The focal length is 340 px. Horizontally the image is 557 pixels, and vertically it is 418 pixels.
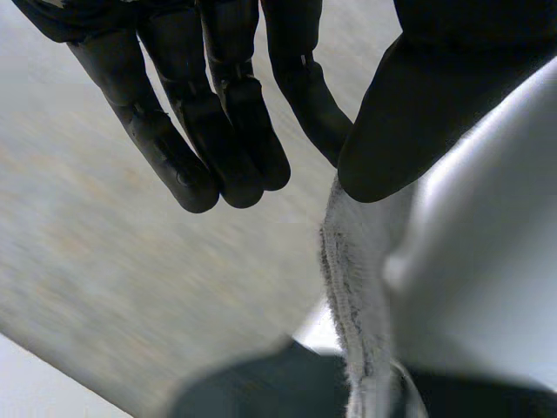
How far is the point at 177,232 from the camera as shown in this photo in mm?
579

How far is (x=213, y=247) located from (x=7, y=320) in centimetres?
33.7

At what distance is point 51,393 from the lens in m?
0.537

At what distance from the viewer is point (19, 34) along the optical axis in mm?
512

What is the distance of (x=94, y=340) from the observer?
561mm

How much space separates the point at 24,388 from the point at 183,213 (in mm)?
357

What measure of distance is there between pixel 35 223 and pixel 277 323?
0.433m

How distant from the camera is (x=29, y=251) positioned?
533 mm

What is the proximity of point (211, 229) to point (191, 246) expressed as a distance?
44 millimetres

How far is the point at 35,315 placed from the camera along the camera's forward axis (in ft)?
1.772

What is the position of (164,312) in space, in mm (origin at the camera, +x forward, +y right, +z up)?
(582, -196, -172)

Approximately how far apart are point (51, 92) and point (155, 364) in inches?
18.60

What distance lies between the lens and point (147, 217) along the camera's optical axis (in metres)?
0.567

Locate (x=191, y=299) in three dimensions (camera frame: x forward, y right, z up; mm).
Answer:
(591, -151, -151)

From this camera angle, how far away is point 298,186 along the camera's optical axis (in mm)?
619

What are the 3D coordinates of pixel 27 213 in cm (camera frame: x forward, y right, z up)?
(52.9, -39.4, -0.3)

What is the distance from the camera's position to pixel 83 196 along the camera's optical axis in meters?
0.544

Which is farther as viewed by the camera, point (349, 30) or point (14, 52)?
point (349, 30)

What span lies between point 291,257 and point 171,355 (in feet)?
0.885
